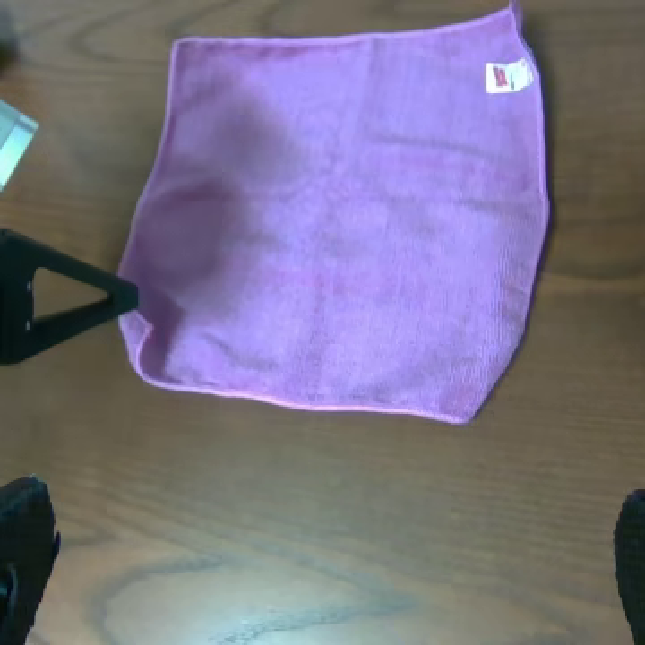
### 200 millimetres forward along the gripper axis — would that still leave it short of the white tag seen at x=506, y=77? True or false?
true

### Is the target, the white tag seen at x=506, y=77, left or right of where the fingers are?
right

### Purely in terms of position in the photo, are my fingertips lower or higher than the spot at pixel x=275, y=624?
higher

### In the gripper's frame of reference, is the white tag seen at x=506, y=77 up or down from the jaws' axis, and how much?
57 millimetres up

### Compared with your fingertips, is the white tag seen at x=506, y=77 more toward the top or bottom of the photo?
top

